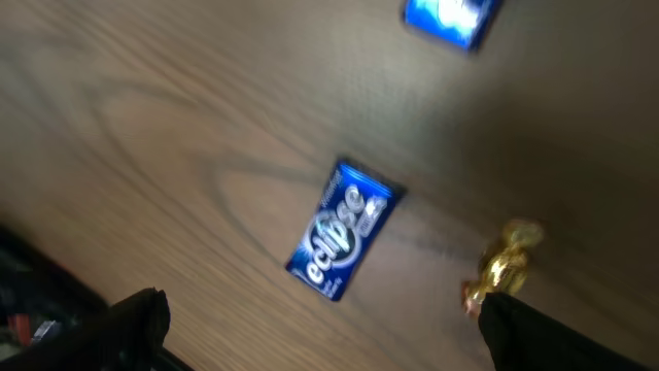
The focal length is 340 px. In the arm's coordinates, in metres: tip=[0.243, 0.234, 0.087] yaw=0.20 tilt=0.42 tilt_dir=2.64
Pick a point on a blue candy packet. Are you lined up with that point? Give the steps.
Blue candy packet: pixel (342, 229)
Where the gripper would land: (381, 215)
Offset right in the picture ≈ -0.020 m
Offset up in the picture ≈ -0.010 m
Picture right, in the arm's axes = (cos(yaw), sin(yaw)) = (cos(0.20), sin(0.20)) = (0.980, 0.199)
Picture up, in the arm's axes = (-sin(yaw), cos(yaw)) = (-0.199, 0.980)
Move = offset right × picture right + offset up × picture up = -0.020 × (0.980, 0.199) + (-0.010) × (-0.199, 0.980) = (-0.018, -0.014) m
Goal = tip + move = (0.243, 0.234) + (-0.018, -0.014) = (0.225, 0.220) m
Length of the move = √((-0.018)² + (-0.014)²) = 0.023 m
Lined up (within 0.02 m)? 0.023 ≥ 0.02, so no
